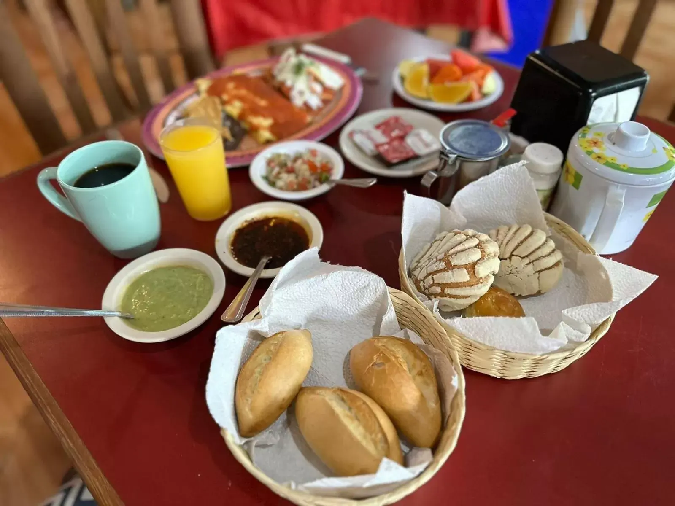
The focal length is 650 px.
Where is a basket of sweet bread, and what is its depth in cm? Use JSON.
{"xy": [510, 277], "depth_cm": 60.6}
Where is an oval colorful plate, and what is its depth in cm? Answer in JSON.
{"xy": [249, 147], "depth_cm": 84.9}
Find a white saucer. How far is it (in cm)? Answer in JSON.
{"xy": [148, 265], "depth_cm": 64.3}
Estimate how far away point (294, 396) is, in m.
0.53
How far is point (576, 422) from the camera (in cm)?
55.1
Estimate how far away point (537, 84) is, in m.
0.70
